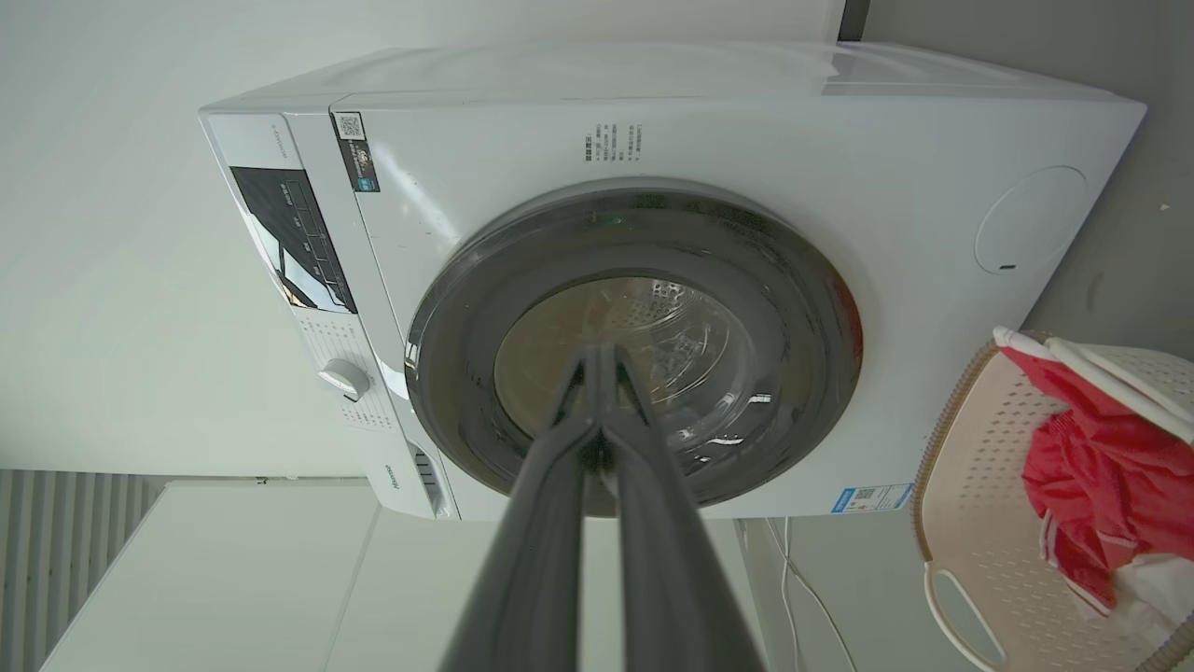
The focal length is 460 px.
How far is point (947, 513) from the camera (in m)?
0.514
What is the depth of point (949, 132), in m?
0.378
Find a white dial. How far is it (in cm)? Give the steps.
Position in the image: (341, 376)
Edge pixels: (325, 366), (364, 392)
Size in the image = √((364 − 325)² + (392 − 366)²) = 47 px
True size ≈ 5.3 cm
Depth = focal length × true size / size in the image = 460 × 5.3 / 47 = 51.9 cm
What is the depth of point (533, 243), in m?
0.382
